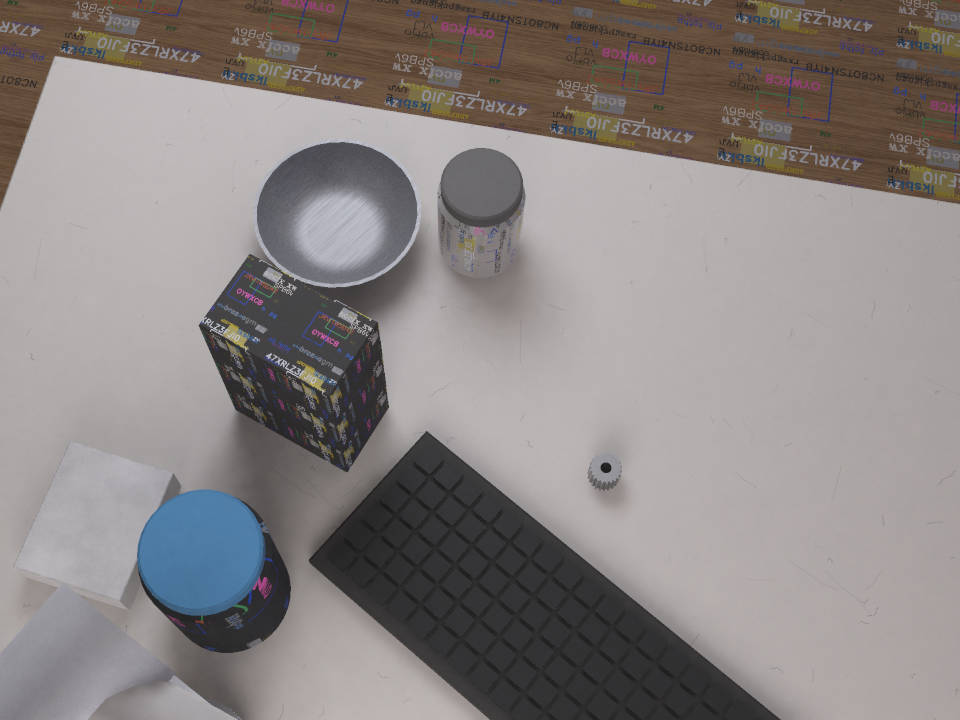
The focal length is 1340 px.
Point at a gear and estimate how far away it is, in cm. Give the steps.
Location: (607, 466)
Endpoints: (596, 488), (612, 455)
Span in the image = √((612 - 596)² + (488 - 455)²) = 37 px
Physical span ≈ 2.7 cm
Distance from the camera = focal length · physical span / span in the image = 1340 · 2.7 / 37 = 97.8 cm
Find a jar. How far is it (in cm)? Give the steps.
Location: (480, 212)
Endpoints: (438, 213), (523, 213)
Span in the image = 523 - 438 = 85 px
Physical span ≈ 6.3 cm
Distance from the camera = focal length · physical span / span in the image = 1340 · 6.3 / 85 = 99.3 cm
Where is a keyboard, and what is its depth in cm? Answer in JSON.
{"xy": [512, 605], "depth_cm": 95.0}
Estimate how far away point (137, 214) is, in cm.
108.1
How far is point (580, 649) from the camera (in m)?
0.94
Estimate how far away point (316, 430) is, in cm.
94.2
